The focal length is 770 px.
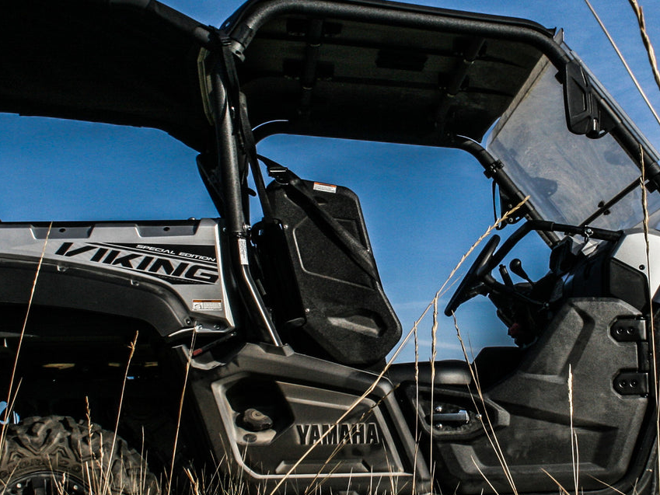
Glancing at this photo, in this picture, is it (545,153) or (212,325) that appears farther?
(545,153)

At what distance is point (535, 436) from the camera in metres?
2.79

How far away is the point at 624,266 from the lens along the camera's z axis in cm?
294

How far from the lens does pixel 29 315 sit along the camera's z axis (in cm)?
260

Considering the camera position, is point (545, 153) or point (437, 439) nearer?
point (437, 439)

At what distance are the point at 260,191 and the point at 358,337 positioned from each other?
668 mm

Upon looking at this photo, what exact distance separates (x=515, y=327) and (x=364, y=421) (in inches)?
43.6

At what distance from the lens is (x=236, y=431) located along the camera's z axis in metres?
2.70

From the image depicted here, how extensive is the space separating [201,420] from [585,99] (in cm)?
177

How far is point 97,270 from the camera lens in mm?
2605

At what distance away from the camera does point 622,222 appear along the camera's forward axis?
3.52 metres

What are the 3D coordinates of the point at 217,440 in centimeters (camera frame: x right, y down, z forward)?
(-38, 66, 265)

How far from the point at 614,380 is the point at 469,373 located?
20.8 inches

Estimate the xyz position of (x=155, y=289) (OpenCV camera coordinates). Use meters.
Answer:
(-0.58, 0.14, 2.59)

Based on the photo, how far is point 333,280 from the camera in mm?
2953

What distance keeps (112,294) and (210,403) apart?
1.63 ft

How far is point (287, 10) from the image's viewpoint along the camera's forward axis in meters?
2.74

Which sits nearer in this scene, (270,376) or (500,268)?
(270,376)

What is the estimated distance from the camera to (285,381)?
272 cm

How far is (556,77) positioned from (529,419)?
1306mm

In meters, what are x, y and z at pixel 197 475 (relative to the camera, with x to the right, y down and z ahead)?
(-0.47, 0.82, 2.79)
